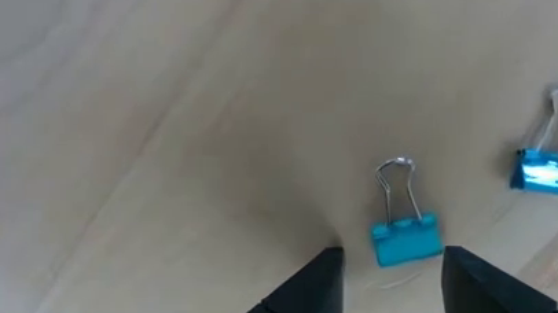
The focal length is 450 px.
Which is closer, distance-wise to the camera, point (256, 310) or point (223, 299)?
point (256, 310)

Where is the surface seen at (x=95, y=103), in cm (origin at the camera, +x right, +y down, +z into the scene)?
(-3.5, -1.0, 9.1)

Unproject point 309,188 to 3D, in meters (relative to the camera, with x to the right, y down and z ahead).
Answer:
(0.007, 0.007, 0.097)

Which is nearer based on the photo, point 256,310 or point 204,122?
point 256,310

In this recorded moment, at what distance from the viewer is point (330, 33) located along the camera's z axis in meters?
0.087

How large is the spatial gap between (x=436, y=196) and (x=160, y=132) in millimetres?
61

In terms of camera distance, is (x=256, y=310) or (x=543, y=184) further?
(x=543, y=184)

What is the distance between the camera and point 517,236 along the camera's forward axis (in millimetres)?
100

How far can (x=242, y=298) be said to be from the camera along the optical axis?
4.14 inches

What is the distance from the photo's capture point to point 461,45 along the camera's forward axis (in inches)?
3.42

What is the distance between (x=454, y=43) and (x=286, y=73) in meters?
0.034

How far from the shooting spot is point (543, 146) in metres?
0.093

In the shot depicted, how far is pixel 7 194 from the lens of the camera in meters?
0.097

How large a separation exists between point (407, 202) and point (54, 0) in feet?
0.257

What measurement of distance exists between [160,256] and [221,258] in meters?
0.013

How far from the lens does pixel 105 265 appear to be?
0.336ft

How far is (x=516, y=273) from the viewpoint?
0.103 m

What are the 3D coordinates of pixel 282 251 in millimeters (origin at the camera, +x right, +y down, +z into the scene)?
(1, 22, 101)

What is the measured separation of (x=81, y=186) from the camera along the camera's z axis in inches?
3.80

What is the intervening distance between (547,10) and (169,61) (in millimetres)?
75
